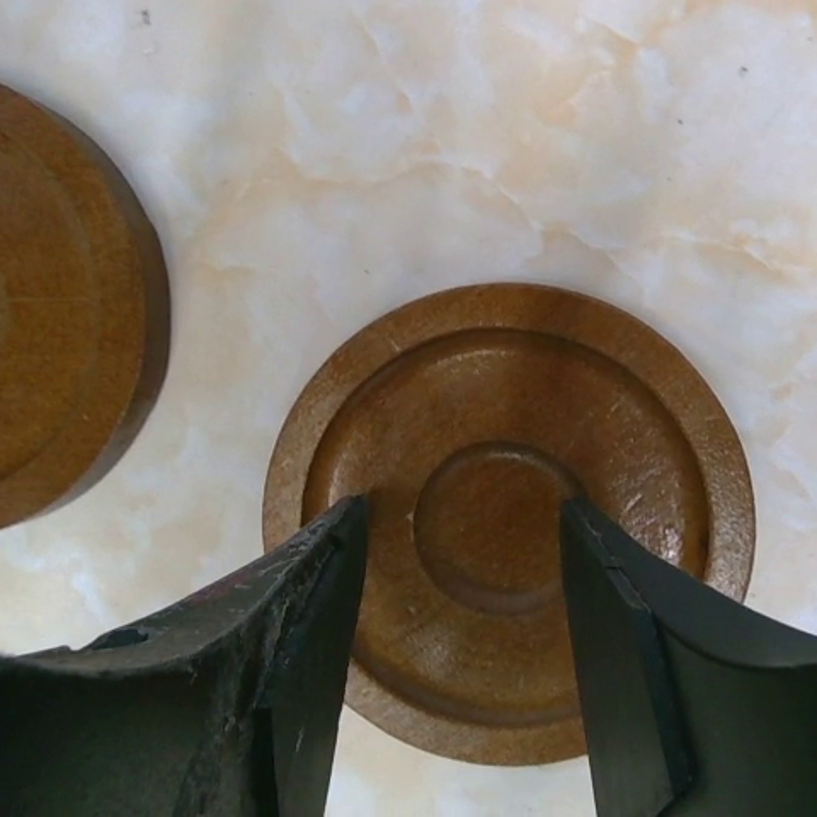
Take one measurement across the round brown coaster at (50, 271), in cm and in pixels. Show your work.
Real size ≈ 8.8 cm
Edge pixels: (51, 114), (51, 506)
Size in the image = 506 - 114 = 392 px
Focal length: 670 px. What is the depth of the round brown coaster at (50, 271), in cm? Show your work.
Depth = focal length × real size / size in the image = 670 × 8.8 / 392 = 15.0 cm
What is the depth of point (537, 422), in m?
0.149
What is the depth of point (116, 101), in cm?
15.5
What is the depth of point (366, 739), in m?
0.166
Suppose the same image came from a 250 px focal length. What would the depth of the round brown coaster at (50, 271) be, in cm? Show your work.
Depth = focal length × real size / size in the image = 250 × 8.8 / 392 = 5.6 cm
